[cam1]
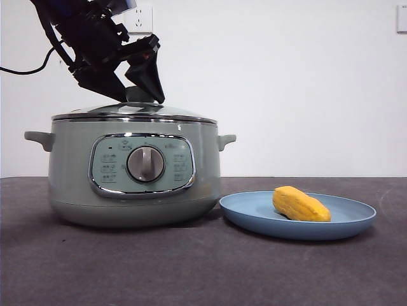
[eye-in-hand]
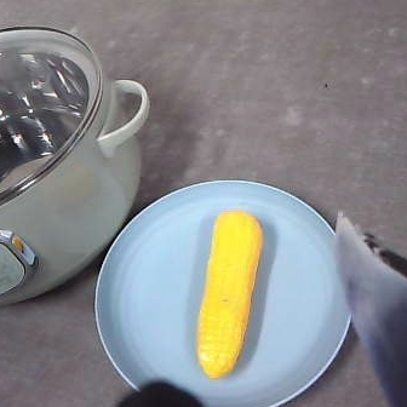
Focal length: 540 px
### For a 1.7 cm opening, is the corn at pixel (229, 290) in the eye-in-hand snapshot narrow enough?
No.

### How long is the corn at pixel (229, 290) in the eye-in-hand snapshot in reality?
12.8 cm.

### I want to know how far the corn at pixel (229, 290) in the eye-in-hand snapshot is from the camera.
40.2 cm.

